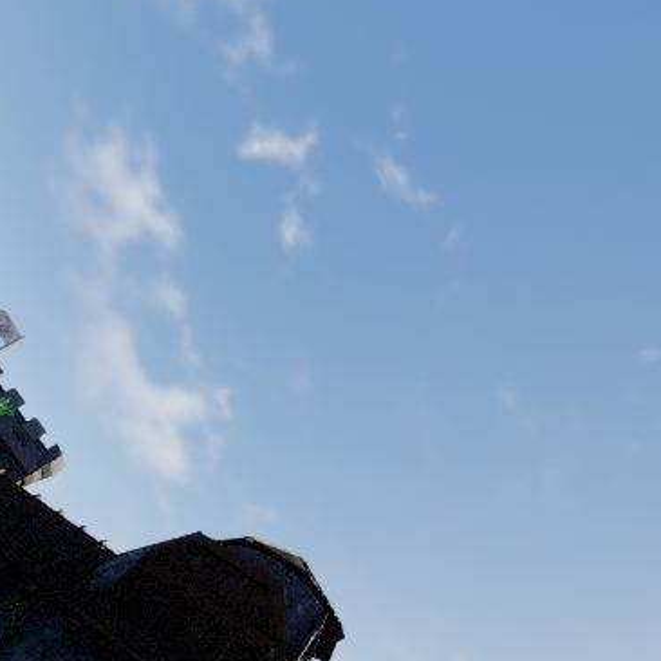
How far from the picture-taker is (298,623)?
18379 millimetres

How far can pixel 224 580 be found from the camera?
593 inches

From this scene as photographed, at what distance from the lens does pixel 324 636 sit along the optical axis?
20.7 meters

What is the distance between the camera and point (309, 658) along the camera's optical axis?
20620mm

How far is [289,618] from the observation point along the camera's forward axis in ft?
59.8

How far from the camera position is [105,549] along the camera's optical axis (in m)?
19.9

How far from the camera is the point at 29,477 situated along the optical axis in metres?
36.8

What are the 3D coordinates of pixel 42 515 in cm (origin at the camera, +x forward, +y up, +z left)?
(2022, -722, 1115)

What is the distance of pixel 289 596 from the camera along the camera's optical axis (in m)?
18.7

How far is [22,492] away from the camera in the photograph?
2130cm
